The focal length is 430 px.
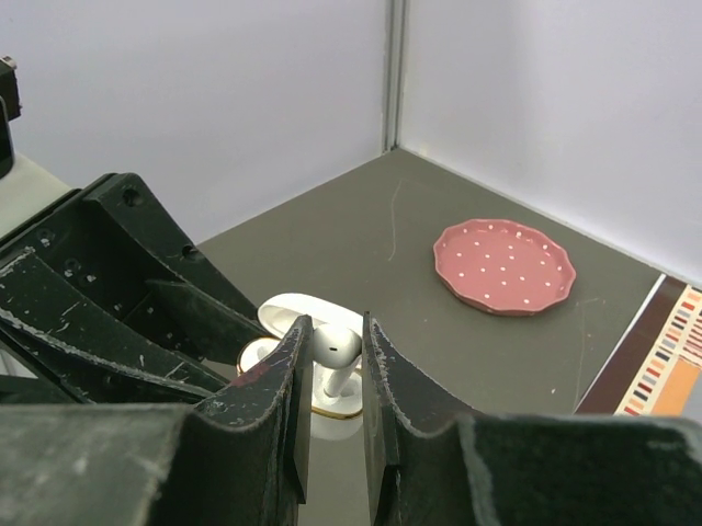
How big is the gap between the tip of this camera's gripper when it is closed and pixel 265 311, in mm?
36

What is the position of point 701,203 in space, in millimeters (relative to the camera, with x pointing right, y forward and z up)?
(476, 577, 86)

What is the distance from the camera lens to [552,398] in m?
0.476

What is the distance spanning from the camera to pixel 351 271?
2.078 ft

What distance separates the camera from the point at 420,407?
2.95 inches

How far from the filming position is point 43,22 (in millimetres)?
460

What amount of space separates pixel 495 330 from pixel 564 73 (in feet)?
1.309

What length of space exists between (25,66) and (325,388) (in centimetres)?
53.3

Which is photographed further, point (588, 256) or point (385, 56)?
point (385, 56)

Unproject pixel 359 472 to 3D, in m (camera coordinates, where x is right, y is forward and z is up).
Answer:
(0.008, 0.419, -0.202)

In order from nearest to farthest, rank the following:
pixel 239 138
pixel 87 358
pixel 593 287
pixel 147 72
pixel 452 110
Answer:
pixel 87 358, pixel 147 72, pixel 593 287, pixel 239 138, pixel 452 110

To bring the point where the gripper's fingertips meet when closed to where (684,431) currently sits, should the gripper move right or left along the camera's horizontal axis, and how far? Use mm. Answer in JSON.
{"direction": "right", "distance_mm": 30}

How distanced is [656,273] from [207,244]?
0.679 m

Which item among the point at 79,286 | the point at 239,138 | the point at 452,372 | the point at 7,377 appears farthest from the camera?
the point at 239,138

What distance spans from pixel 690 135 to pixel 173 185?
721mm

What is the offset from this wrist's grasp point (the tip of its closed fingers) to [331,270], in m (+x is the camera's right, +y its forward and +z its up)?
(-0.024, 0.487, 0.015)

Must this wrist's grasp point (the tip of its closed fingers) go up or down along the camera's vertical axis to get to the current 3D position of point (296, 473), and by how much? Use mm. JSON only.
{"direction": "down", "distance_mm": 22}

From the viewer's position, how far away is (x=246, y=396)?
81 millimetres

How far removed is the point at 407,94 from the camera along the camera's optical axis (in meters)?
0.869

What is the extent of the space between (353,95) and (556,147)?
0.377 m

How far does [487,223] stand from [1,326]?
2.107 feet

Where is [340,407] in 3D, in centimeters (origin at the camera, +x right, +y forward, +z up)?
(-0.4, 16.8, -5.5)

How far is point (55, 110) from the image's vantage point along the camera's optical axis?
1.660 feet

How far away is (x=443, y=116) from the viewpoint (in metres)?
0.828

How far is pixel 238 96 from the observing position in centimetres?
65.8

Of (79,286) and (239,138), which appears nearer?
(79,286)

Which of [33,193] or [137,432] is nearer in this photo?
[137,432]
